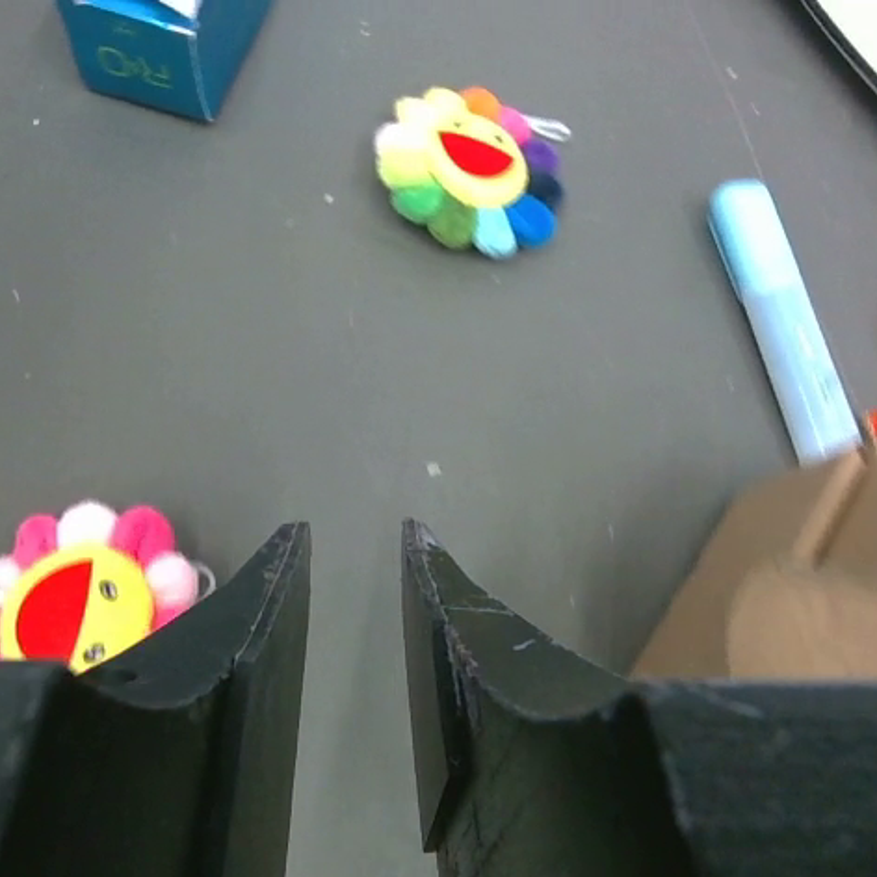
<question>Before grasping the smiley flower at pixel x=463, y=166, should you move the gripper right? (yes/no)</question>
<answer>Yes</answer>
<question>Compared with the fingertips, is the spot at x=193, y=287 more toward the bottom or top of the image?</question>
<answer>Top</answer>
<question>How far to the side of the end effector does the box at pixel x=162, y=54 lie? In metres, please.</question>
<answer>0.062 m to the left</answer>
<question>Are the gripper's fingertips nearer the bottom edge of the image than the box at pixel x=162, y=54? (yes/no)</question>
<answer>Yes</answer>
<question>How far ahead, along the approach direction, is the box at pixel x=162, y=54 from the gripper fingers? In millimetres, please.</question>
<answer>165 mm</answer>
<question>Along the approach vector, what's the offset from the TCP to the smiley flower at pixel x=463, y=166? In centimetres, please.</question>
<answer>15.7 cm</answer>
